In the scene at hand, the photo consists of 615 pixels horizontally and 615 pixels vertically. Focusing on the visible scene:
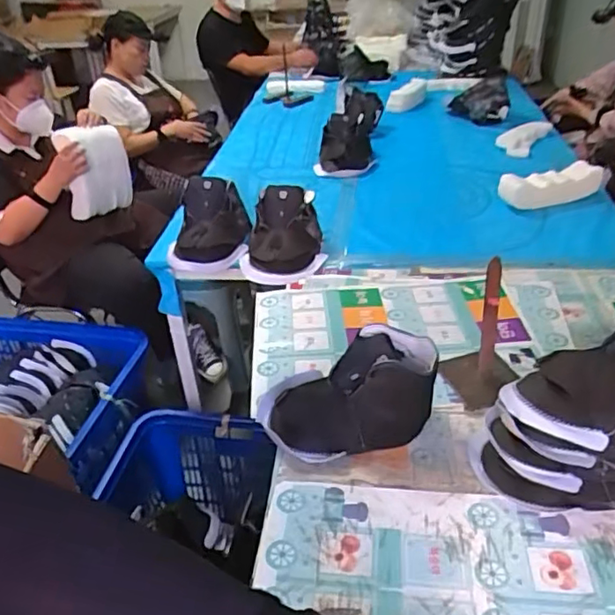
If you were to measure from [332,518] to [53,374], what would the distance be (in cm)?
129.1

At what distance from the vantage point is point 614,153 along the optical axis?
6.673 ft

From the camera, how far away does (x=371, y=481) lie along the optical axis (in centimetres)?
85.5

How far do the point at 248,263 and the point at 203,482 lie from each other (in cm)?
66.3

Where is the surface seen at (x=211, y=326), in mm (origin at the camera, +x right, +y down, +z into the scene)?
(-364, 72, 2244)

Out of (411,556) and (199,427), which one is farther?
(199,427)

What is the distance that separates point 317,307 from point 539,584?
0.67 m

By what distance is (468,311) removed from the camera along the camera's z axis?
1.20 metres

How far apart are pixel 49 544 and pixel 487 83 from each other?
2461 millimetres

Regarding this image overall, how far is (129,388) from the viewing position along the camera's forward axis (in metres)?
1.80

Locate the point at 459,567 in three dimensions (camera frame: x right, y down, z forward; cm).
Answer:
(19.0, 32.6, 73.8)

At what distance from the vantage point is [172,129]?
2.45m

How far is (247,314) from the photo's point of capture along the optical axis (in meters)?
2.31

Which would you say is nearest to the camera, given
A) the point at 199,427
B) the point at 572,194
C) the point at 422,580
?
the point at 422,580

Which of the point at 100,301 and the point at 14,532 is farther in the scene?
the point at 100,301

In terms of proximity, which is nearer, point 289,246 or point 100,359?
point 289,246

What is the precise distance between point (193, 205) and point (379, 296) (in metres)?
0.52

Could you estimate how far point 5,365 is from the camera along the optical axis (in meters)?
1.86

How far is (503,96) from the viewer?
2325 mm

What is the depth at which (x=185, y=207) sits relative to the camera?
144.9 centimetres

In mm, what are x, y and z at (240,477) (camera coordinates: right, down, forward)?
(-184, 466, 1612)

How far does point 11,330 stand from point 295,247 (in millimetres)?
1070

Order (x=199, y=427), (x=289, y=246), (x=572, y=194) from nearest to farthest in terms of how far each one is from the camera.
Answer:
(x=289, y=246) → (x=199, y=427) → (x=572, y=194)
